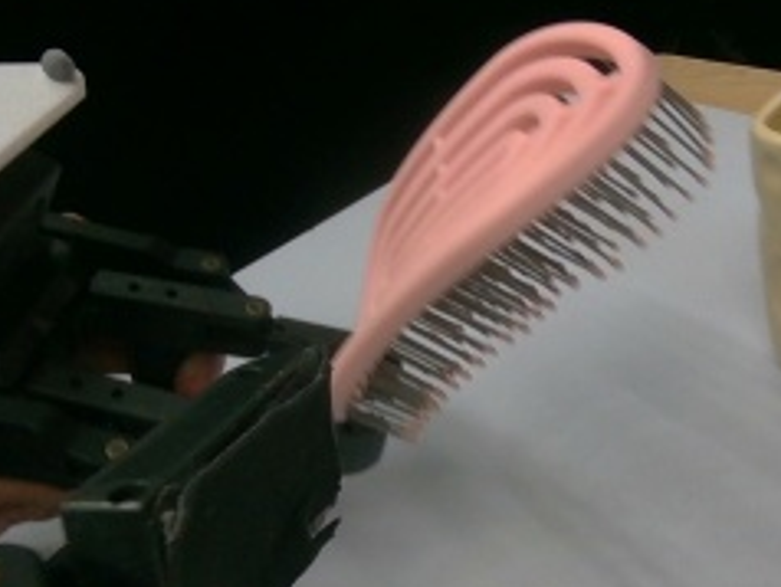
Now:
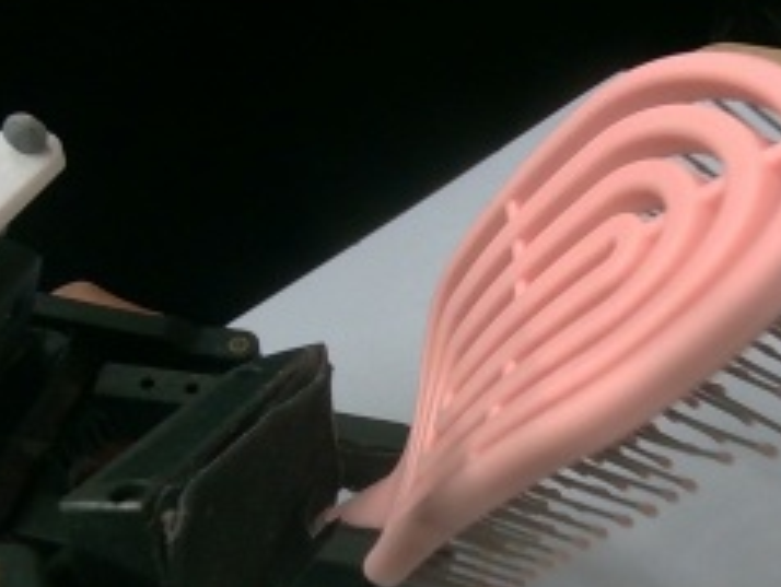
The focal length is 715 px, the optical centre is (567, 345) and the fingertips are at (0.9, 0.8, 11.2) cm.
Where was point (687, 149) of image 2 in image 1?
[557, 88]
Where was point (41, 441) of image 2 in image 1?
[48, 320]
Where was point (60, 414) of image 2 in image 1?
[64, 302]
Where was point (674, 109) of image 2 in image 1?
[550, 62]
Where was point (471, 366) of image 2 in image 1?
[403, 256]
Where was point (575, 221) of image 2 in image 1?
[481, 143]
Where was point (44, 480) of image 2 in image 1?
[51, 351]
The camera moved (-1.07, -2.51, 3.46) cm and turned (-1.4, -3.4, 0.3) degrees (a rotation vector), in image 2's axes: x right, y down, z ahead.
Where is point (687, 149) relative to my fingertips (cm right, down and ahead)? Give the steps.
Same point in image 1: (557, 88)
Lens distortion: small
Without the rotation = (557, 88) rotated by (1.4, 3.4, -0.3) degrees = (598, 68)
Parallax in x = 598 − 687 = -89 px
Pixels from centre = 598 − 567 = 31 px
Depth = (focal length × move right − pixels from centre × move ahead) ÷ parallax = (715 × (-1.07) − 31 × 3.46) ÷ (-89) = (-765.05 − 107.26) ÷ (-89) = -872.31 ÷ (-89) = 9.8 cm
Right of the camera = (x − centre x) × depth ÷ focal length = (687 − 567) × 9.8 ÷ 715 = 1.6 cm
Down from the camera = (y − centre y) × depth ÷ focal length = (149 − 345) × 9.8 ÷ 715 = -2.7 cm
Offset = (right, down, depth) − fingertips = (1.6, -2.7, 9.8) − (0.9, 0.8, 11.2) = (0.7, -3.5, -1.4) cm
Is that point where the fingertips would close? no
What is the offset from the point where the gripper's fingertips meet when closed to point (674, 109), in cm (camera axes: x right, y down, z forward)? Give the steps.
Same point in image 1: (550, 62)
Lens distortion: small
Without the rotation = (550, 62) rotated by (1.4, 3.4, -0.3) degrees = (591, 41)
Parallax in x = 591 − 674 = -83 px
Pixels from centre = 591 − 567 = 24 px
Depth = (focal length × move right − pixels from centre × move ahead) ÷ parallax = (715 × (-1.07) − 24 × 3.46) ÷ (-83) = (-765.05 − 83.04) ÷ (-83) = -848.09 ÷ (-83) = 10.2 cm
Right of the camera = (x − centre x) × depth ÷ focal length = (674 − 567) × 10.2 ÷ 715 = 1.5 cm
Down from the camera = (y − centre y) × depth ÷ focal length = (109 − 345) × 10.2 ÷ 715 = -3.4 cm
Offset = (right, down, depth) − fingertips = (1.5, -3.4, 10.2) − (0.9, 0.8, 11.2) = (0.6, -4.2, -1.0) cm
Is that point where the fingertips would close? no
